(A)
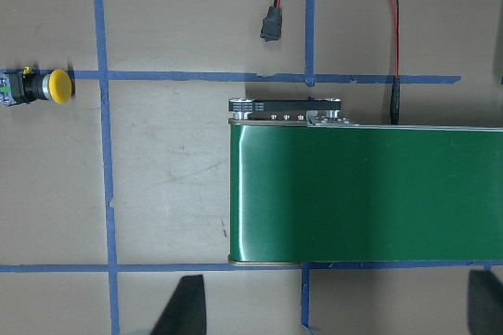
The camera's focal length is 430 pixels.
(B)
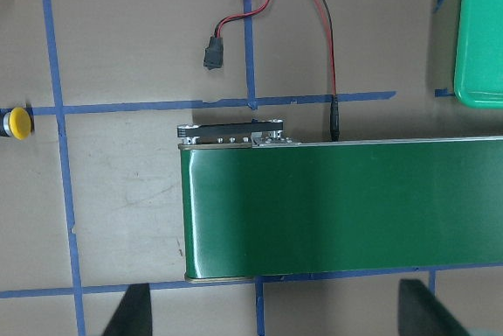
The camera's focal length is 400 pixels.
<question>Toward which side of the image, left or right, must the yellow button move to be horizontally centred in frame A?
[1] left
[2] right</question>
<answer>2</answer>
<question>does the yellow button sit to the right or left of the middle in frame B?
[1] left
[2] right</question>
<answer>1</answer>
